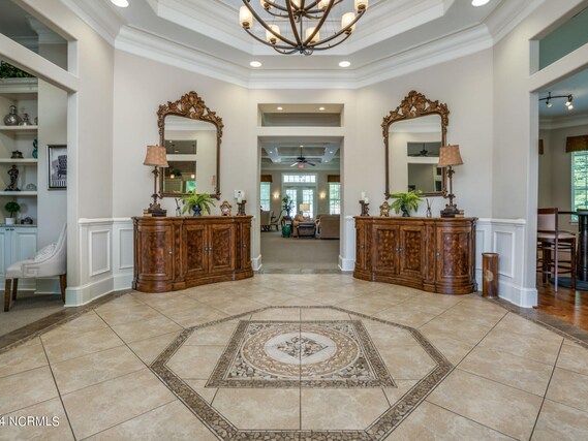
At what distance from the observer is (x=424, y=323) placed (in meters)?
2.79

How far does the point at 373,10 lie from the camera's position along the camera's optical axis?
161 inches

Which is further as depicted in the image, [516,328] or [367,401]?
[516,328]

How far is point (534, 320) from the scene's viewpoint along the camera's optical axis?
2.86 metres

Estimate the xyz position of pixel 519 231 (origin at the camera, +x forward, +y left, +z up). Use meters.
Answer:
(3.40, -2.52, -0.13)

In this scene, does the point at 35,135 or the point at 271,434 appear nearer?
the point at 271,434

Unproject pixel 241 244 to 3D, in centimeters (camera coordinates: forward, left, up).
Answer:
(462, 79, -36)

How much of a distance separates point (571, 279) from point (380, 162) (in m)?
2.97

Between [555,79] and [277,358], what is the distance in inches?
142

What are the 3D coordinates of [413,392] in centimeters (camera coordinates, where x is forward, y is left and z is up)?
(171, -67, -97)

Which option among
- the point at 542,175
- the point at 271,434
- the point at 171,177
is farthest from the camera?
the point at 542,175

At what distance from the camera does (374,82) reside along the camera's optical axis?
494 centimetres

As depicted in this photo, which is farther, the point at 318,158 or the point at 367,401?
the point at 318,158

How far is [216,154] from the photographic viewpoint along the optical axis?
4.85 meters

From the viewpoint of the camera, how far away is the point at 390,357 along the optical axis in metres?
2.13

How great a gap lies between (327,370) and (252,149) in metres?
4.03

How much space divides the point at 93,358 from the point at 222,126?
3.72 metres

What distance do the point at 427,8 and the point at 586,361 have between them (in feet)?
12.9

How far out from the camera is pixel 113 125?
13.1 feet

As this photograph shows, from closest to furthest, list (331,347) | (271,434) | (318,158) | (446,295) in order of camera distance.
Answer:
(271,434) < (331,347) < (446,295) < (318,158)

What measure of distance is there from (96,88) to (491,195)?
5.07 meters

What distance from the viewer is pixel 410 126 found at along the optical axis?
15.1 ft

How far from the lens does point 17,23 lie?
153 inches
